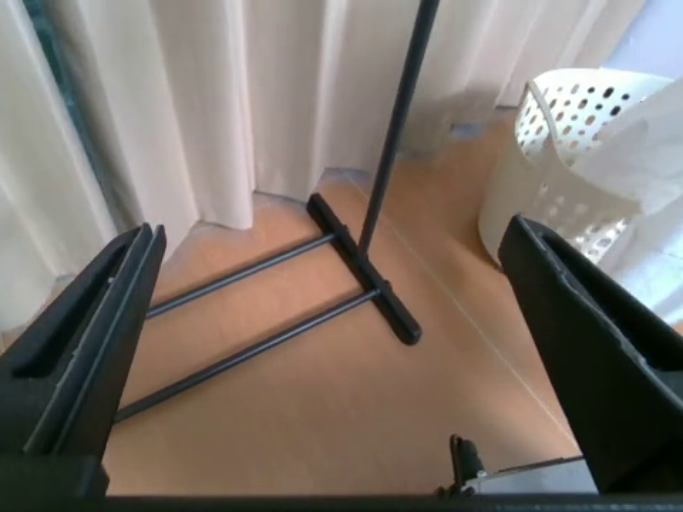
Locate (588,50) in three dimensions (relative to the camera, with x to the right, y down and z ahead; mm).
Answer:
(668, -561, 1327)

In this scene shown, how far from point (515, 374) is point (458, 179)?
52.8 centimetres

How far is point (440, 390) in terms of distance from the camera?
889 millimetres

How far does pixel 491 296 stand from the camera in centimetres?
102.7

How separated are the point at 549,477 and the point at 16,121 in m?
0.810

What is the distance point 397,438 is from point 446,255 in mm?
432

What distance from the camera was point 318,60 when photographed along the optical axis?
2.587 ft

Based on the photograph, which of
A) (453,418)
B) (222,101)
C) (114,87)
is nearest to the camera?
(114,87)

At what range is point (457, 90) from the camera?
1104mm

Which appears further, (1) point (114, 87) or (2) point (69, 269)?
(2) point (69, 269)

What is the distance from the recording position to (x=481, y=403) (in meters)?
0.885

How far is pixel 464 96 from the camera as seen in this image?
1.195 metres

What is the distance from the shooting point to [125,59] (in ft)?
1.983

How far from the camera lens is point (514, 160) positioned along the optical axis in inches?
34.85

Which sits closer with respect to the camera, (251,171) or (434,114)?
(251,171)

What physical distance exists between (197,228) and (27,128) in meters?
0.463

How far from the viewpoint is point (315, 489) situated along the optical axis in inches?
29.57

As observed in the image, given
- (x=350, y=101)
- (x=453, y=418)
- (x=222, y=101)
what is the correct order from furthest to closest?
(x=350, y=101) > (x=453, y=418) > (x=222, y=101)

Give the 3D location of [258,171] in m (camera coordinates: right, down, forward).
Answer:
(-0.185, -0.187, 1.014)

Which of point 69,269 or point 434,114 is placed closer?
point 69,269

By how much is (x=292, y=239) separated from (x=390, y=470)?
51.6 cm

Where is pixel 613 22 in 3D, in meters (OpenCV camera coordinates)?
(0.706, -0.611, 1.274)

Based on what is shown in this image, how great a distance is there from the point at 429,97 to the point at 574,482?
832mm
